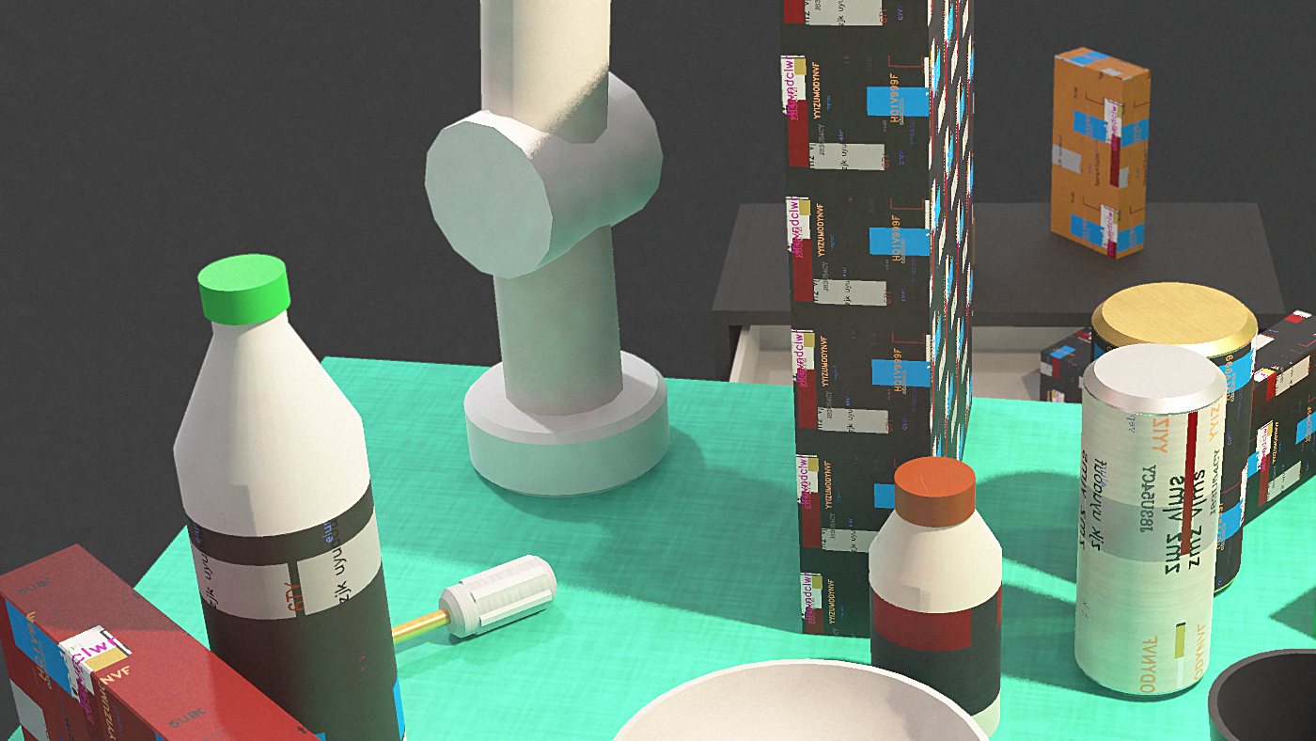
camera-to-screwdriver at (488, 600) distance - 922 mm
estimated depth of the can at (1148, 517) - 821 mm
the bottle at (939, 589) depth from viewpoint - 806 mm
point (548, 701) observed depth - 885 mm
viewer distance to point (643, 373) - 1061 mm
